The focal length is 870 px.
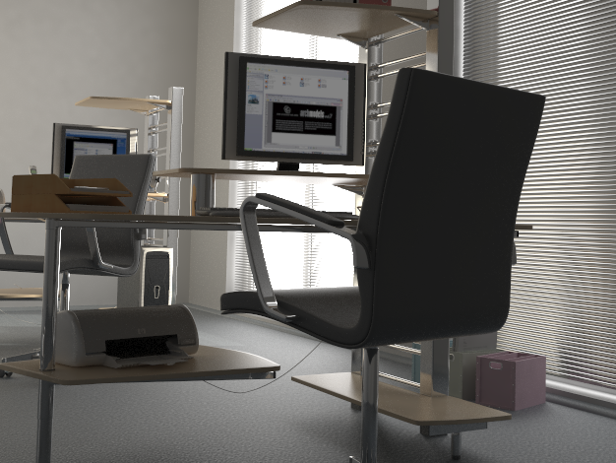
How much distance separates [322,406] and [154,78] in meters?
4.54

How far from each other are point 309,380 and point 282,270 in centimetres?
311

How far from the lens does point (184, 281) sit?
296 inches

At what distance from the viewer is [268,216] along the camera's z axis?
2.48 m

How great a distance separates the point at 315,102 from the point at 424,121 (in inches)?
51.2

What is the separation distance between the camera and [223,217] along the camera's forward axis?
2.35 m

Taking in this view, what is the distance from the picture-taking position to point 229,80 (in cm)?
301

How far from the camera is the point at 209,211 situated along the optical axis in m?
2.49

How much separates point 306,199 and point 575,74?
2.48 meters

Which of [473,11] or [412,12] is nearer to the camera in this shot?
[412,12]

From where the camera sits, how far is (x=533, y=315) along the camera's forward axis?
3.90 m

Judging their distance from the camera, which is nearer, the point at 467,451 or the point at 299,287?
the point at 467,451

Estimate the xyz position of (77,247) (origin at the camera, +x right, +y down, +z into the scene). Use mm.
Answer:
(-1139, 77, 4376)

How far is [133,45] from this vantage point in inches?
286

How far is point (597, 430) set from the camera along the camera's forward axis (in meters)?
3.16

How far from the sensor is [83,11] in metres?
7.06

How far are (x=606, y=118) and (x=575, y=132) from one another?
0.18 m

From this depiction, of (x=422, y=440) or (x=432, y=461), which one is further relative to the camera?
(x=422, y=440)

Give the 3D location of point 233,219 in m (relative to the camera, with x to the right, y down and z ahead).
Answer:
(-0.20, -0.03, 2.35)

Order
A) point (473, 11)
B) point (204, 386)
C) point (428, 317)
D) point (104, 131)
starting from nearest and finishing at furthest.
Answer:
1. point (428, 317)
2. point (204, 386)
3. point (473, 11)
4. point (104, 131)

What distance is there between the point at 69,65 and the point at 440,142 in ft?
18.7

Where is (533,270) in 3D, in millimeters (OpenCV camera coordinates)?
(1014, 174, 3902)

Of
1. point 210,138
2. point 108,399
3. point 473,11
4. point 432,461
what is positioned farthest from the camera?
point 210,138
